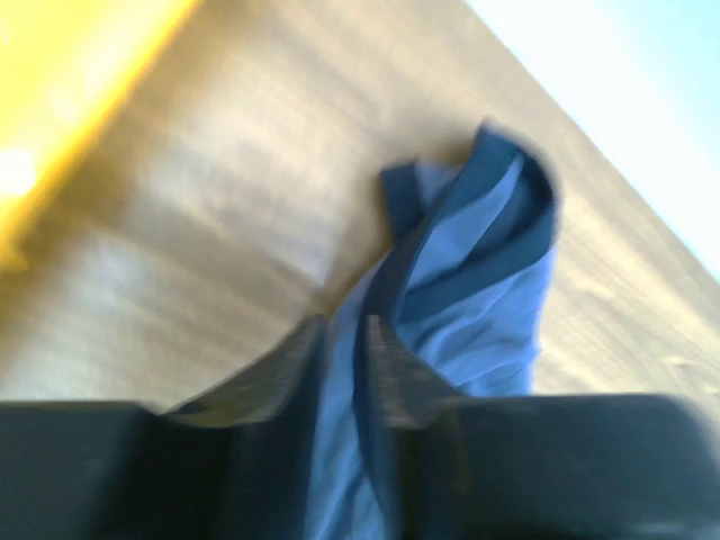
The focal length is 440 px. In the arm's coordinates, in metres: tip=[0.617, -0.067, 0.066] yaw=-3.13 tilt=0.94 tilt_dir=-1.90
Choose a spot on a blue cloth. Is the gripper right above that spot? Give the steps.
Blue cloth: pixel (458, 287)
Going straight down, the gripper lands at: (314, 314)
Gap right in the picture: about 0.057 m
Gap up in the picture: about 0.010 m
Picture right, in the arm's axes = (cos(yaw), sin(yaw)) = (cos(-3.13), sin(-3.13)) = (-1.000, -0.012)
Picture up, in the arm's axes = (-sin(yaw), cos(yaw)) = (0.012, -1.000)
Move = gap right * picture right + gap up * picture up = 0.057 * (-1.000, -0.012) + 0.010 * (0.012, -1.000) = (-0.057, -0.011) m
New position = tip + move = (0.617, -0.067) + (-0.057, -0.011) = (0.560, -0.078) m
Distance to move = sqrt((-0.057)^2 + (-0.011)^2) = 0.058 m
Lined up (within 0.02 m)? 0.058 >= 0.02, so no
